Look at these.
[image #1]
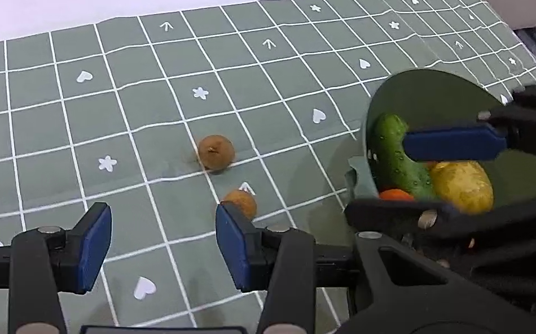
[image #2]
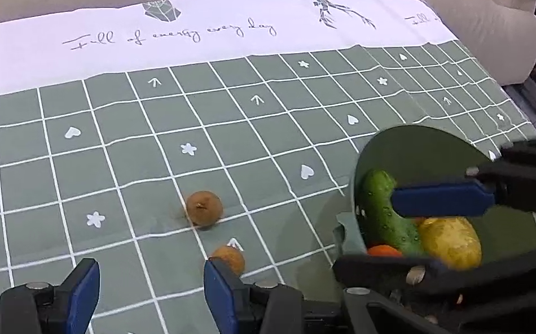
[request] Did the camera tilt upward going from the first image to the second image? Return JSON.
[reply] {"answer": "yes"}
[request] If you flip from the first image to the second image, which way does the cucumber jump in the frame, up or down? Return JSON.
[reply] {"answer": "down"}
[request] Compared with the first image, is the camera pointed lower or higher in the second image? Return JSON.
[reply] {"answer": "higher"}
